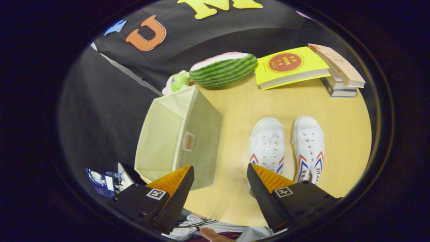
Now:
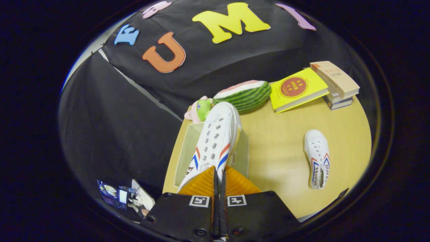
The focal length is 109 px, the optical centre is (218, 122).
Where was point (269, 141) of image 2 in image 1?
[247, 124]
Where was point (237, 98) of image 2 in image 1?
[212, 70]
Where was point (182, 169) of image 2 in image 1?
[145, 148]
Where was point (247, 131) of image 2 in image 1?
[222, 109]
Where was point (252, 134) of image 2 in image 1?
[228, 114]
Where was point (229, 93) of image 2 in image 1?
[204, 64]
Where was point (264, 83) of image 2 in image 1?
[248, 55]
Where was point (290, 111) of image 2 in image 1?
[279, 89]
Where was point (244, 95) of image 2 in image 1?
[220, 66]
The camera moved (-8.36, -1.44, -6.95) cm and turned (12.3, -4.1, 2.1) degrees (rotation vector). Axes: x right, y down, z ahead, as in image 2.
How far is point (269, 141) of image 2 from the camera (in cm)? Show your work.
In image 1: (247, 124)
Lens distortion: too large to triangulate
Estimated depth ≈ 38.3 cm
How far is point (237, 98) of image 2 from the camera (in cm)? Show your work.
In image 1: (212, 70)
Lens distortion: too large to triangulate
Estimated depth ≈ 44.6 cm
